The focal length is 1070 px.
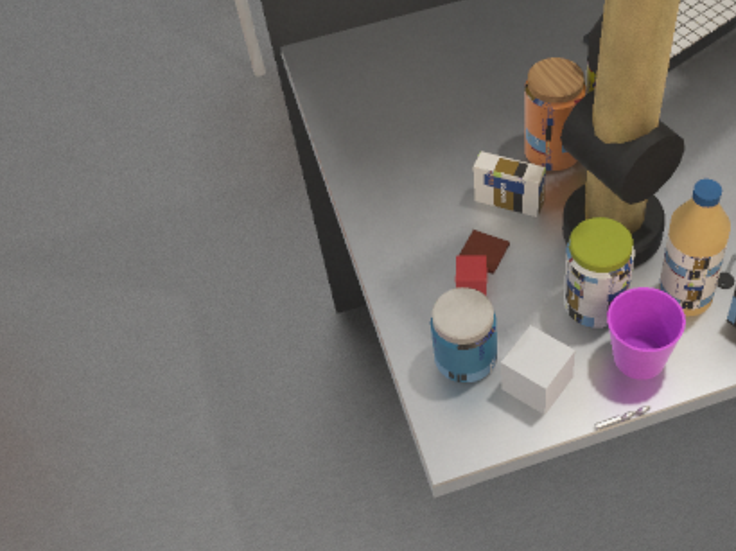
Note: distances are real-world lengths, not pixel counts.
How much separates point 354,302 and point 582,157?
103.1cm

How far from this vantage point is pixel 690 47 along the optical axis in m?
1.508

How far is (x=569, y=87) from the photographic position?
130.9cm

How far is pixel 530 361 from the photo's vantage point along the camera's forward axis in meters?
1.182

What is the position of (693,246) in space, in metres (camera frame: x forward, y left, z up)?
(1.154, -0.359, 0.031)

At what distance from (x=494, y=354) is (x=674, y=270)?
0.750 feet

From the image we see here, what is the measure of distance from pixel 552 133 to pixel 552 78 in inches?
2.90

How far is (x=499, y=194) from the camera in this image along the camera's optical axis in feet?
4.491

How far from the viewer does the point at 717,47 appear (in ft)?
4.994

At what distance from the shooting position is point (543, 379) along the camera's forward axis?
3.829ft

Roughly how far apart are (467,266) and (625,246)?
8.10 inches

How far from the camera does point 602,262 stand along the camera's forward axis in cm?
116.8

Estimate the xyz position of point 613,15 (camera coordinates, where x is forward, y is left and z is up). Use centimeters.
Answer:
(104.2, -24.4, 26.0)

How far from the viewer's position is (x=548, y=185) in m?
1.404
